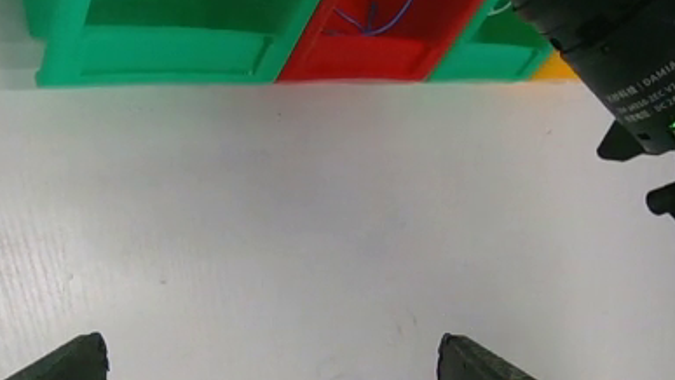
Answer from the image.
Suppose the picture is shown in a mirror. Does the green bin at (x=222, y=14) then appear on the left?
No
To hide the green bin at (x=222, y=14), which half of the photo should you cover, the right or left?
Left
